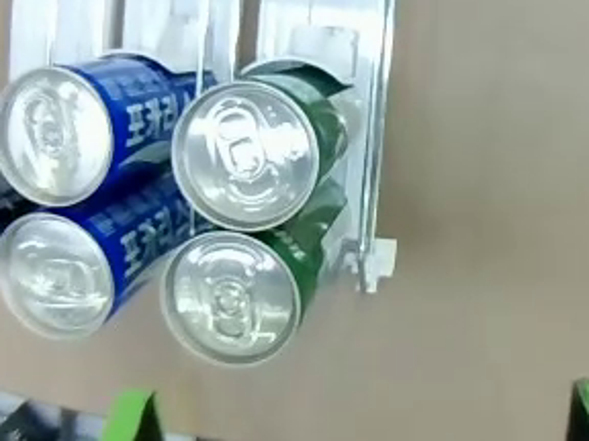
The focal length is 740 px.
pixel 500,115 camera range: 0.363 m.
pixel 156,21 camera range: 0.381 m.
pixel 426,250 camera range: 0.389 m.
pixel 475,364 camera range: 0.400 m.
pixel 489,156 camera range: 0.369 m.
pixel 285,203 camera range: 0.248 m.
